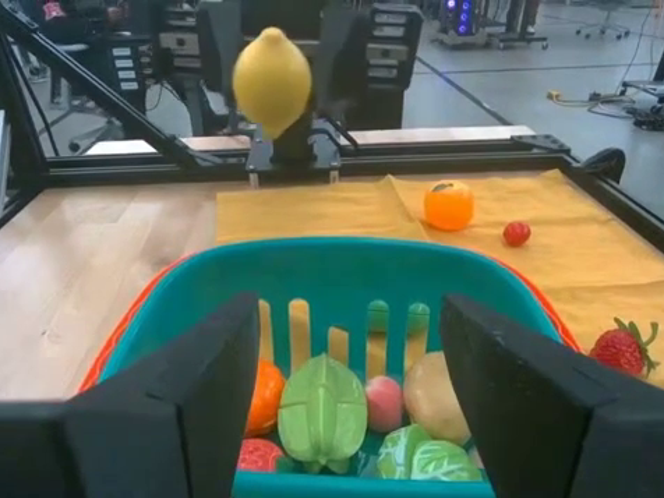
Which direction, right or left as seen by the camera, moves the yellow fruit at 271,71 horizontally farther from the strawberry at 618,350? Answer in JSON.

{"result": "left"}

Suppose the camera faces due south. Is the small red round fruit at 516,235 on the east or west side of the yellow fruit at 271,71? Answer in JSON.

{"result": "west"}

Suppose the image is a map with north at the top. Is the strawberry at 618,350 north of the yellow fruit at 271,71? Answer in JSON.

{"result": "no"}

